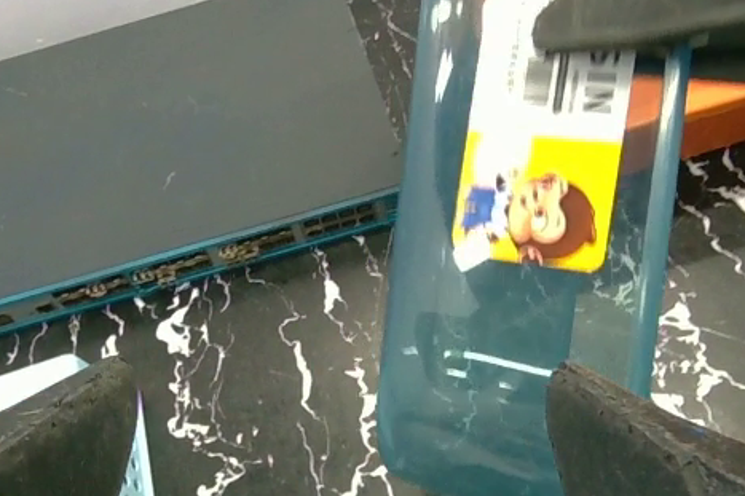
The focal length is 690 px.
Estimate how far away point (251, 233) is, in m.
0.520
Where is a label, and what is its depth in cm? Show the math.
Location: (552, 101)
Edge pixels: (476, 80), (626, 101)
Apparent span = sqrt((626 - 476)**2 + (101 - 80)**2) = 151 px
True span ~ 4.7 cm
Depth = focal length * true span / apparent span = 690 * 4.7 / 151 = 21.5 cm
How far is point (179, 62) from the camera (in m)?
0.628
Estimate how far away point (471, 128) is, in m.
0.225
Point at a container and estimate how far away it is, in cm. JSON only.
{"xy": [487, 324], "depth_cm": 22.4}
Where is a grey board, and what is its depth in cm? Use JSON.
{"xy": [185, 126], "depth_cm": 58.5}
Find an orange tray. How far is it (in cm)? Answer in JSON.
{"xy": [736, 110], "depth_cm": 51.1}
